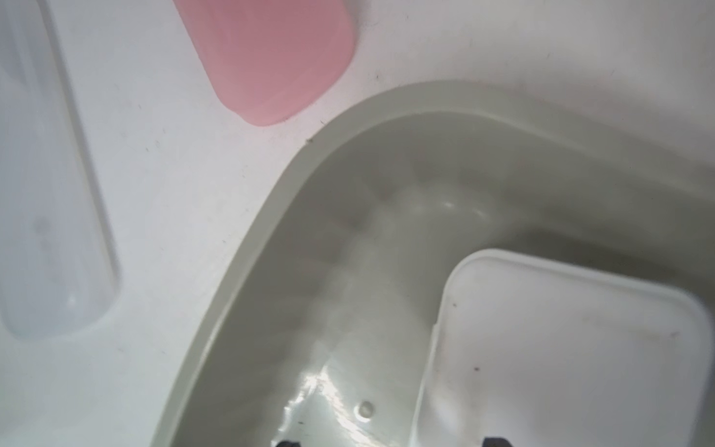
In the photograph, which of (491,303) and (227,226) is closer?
(491,303)

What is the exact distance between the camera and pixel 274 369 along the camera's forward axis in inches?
6.17

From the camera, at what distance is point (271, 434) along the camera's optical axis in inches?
6.36

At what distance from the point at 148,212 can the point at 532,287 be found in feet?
0.663

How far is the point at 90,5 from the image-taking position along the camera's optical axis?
0.224 metres

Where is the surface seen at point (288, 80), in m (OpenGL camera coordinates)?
(-0.035, 0.067, -0.176)

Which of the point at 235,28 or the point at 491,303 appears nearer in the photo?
the point at 491,303

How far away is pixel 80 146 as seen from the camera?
21.3 cm

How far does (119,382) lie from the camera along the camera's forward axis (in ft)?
0.632

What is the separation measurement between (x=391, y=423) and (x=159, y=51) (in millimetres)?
233

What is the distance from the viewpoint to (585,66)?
0.147 meters

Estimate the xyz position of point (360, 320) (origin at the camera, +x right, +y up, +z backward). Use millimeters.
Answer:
(2, -45, -155)

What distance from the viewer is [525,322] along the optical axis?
0.120m

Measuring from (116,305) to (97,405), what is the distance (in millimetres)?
63

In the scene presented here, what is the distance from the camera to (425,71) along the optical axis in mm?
162

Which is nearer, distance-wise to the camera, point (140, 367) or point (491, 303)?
point (491, 303)

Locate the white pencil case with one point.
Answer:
[563,363]

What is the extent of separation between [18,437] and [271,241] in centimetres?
26.2
